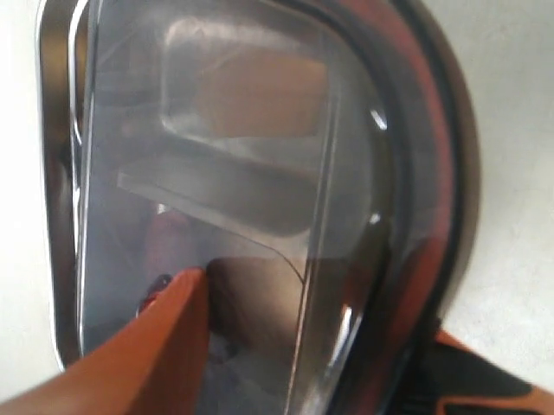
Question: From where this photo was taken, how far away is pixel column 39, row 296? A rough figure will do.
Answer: 360mm.

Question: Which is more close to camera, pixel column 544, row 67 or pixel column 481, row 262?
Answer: Pixel column 544, row 67.

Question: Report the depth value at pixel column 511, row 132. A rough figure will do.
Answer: 145mm.

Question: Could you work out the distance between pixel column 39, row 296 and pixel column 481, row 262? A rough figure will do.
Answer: 346mm.

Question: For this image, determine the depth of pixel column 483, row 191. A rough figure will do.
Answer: 154mm.

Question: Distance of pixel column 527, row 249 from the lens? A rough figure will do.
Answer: 150mm.

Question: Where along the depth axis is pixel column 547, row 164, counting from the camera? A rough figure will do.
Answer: 141mm.

